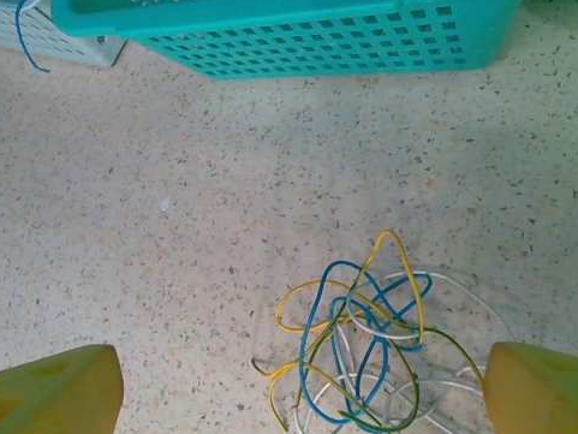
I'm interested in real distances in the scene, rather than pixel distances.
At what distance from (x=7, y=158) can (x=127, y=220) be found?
16.2cm

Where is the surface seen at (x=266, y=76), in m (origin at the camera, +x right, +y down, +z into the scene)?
(-0.015, -0.091, 0.301)

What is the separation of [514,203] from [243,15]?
15.4 cm

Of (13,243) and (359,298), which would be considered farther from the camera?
(13,243)

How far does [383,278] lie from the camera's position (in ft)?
0.785

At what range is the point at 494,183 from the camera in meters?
0.233

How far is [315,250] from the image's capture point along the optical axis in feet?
0.856

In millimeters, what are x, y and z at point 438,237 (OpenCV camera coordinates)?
(75, 10, 236)

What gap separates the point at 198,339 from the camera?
0.893 feet

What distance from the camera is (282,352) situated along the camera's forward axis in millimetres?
250

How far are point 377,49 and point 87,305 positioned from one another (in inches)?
9.50

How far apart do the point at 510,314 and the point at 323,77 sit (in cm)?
17.5

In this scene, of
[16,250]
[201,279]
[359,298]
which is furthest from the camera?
[16,250]

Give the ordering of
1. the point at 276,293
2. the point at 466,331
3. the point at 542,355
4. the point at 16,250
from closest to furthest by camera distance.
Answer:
1. the point at 542,355
2. the point at 466,331
3. the point at 276,293
4. the point at 16,250

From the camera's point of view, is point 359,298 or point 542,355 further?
point 359,298

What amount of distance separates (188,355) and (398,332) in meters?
0.120

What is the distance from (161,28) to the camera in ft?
0.688

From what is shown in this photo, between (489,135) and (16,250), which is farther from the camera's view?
(16,250)

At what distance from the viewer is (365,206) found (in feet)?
0.844

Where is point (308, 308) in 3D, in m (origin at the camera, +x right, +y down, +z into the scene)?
(0.010, 0.048, 0.252)

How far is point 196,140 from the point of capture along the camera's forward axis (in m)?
0.322

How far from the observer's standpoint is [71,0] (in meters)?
0.251

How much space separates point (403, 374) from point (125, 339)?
168 millimetres
